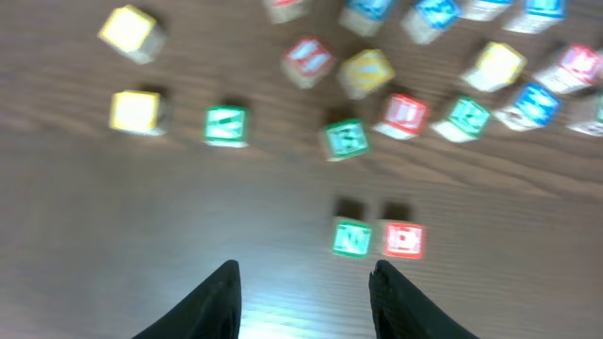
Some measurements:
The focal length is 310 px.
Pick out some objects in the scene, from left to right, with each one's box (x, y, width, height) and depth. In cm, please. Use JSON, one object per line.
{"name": "green letter cube", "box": [204, 105, 45, 43], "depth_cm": 25.9}
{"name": "red letter cube", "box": [282, 37, 53, 52], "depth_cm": 26.7}
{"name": "green letter cube", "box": [321, 119, 48, 42], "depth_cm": 26.8}
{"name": "green letter cube", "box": [333, 218, 39, 40], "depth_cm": 26.3}
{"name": "red letter cube", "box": [374, 94, 55, 45], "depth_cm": 27.0}
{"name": "red letter cube", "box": [383, 221, 42, 38], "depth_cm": 26.6}
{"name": "green letter cube", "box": [432, 96, 58, 47], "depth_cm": 27.6}

